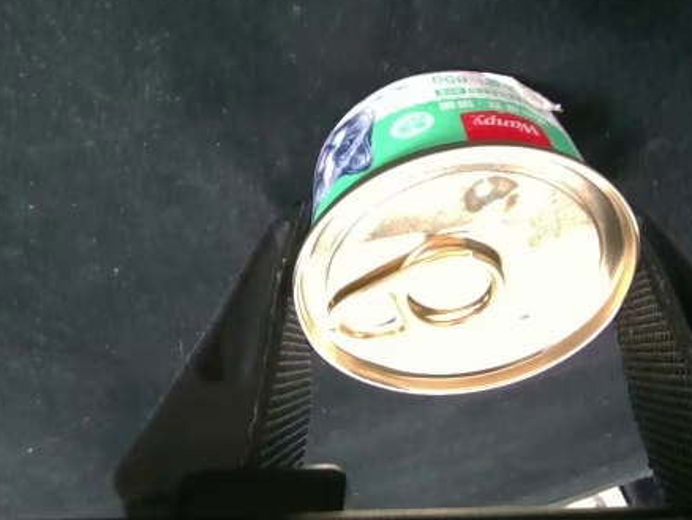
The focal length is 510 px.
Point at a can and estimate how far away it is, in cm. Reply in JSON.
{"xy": [465, 264], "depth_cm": 9.6}
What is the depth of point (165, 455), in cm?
7.0
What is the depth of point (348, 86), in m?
0.103
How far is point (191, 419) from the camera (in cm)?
7.5
